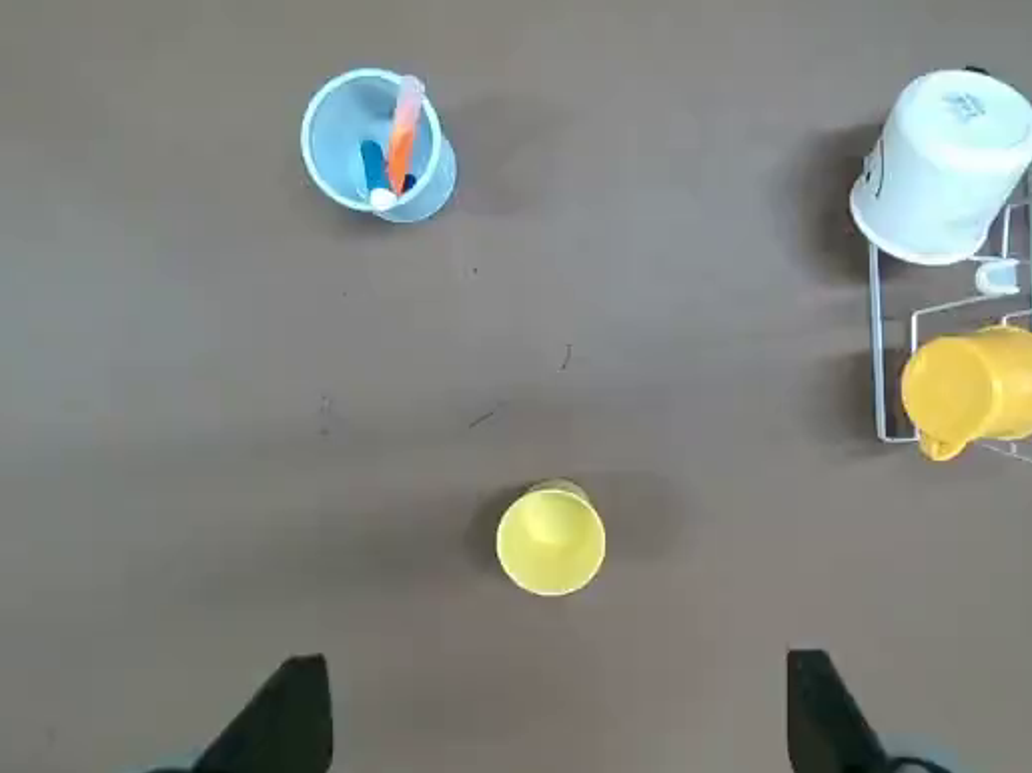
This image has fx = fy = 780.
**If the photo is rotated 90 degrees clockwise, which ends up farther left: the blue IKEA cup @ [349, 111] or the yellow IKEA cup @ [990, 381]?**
the yellow IKEA cup

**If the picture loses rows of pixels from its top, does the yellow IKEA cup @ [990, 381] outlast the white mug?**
yes

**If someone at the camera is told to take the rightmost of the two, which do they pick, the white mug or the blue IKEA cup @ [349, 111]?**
the white mug

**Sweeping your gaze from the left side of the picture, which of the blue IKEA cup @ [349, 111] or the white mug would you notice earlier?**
the blue IKEA cup

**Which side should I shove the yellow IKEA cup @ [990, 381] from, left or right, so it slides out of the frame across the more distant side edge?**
right

